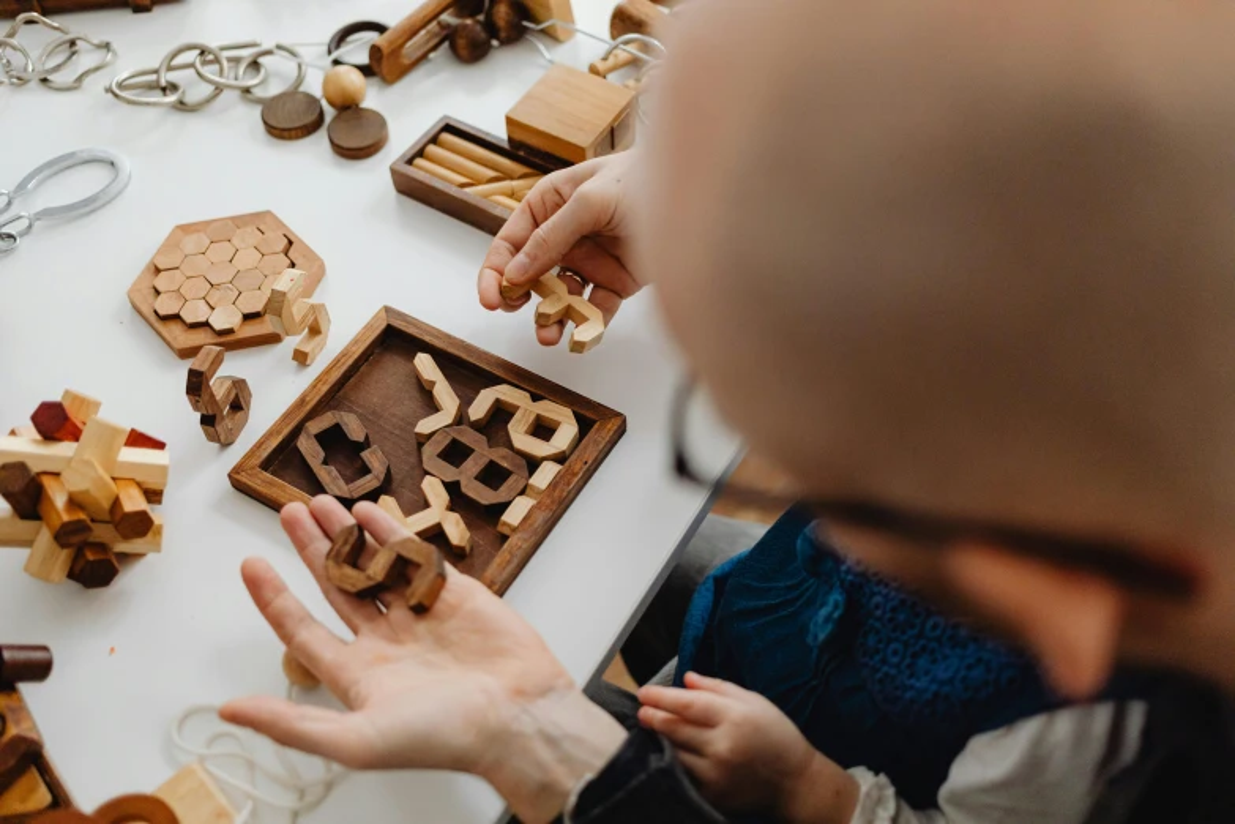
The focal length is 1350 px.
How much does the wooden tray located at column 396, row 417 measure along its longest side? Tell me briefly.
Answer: 6.1 inches.
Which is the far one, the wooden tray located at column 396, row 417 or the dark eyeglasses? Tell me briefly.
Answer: The wooden tray, by depth.
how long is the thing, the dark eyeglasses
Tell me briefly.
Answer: 6.2 inches or so.
